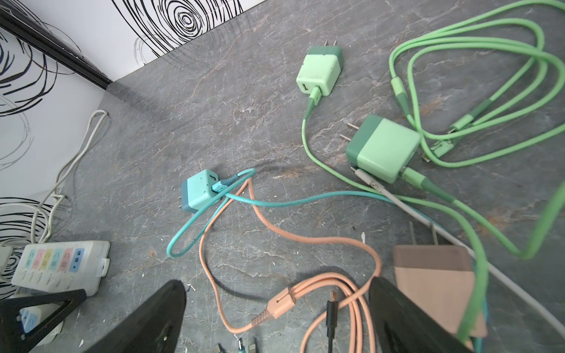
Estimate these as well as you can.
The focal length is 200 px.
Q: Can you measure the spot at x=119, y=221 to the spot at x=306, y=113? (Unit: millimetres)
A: About 379 mm apart.
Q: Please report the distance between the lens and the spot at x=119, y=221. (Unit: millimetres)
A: 361 mm from the camera.
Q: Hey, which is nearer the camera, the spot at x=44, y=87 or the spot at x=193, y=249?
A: The spot at x=193, y=249, by the look of it.
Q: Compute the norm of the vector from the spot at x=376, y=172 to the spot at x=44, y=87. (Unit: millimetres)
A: Roughly 892 mm in a straight line.
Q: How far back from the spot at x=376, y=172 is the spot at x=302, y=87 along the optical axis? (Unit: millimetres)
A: The gap is 75 mm.
